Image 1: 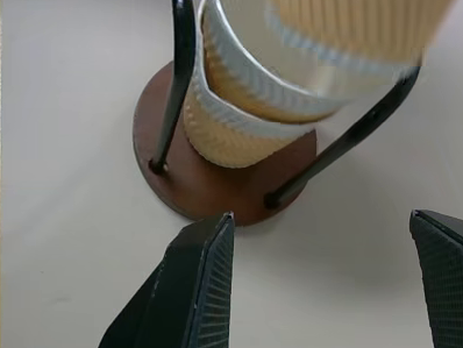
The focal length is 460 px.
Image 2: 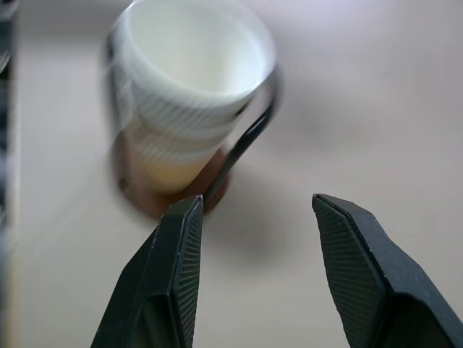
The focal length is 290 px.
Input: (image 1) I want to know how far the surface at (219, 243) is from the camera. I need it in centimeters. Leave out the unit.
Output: 8.6
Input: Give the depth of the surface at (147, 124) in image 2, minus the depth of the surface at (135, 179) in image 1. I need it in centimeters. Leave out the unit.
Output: -10.6
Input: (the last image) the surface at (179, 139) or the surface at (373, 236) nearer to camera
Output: surface at (373, 236)
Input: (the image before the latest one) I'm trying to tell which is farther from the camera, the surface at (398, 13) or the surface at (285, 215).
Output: surface at (285, 215)
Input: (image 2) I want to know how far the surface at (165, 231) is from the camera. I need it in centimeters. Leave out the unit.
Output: 7.4
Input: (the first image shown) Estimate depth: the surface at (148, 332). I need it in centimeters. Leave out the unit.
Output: 6.6
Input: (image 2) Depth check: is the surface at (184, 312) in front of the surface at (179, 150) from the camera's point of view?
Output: yes
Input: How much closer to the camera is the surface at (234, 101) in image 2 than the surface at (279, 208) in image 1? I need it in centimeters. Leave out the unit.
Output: 12.2
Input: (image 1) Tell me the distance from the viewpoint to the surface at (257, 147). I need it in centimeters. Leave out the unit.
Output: 21.6
